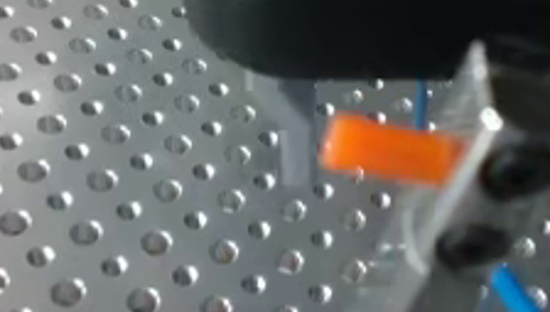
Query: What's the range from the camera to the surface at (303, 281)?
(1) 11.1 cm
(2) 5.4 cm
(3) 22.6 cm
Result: 3
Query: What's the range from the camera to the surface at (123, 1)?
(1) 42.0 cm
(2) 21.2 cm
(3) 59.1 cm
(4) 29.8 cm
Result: 4
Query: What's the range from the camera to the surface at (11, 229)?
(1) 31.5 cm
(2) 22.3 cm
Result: 2
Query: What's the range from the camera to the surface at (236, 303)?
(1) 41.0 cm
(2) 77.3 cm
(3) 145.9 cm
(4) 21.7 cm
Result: 4
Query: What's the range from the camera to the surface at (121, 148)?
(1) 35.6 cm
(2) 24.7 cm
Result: 2
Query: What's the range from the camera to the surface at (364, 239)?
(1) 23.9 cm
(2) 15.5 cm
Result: 1
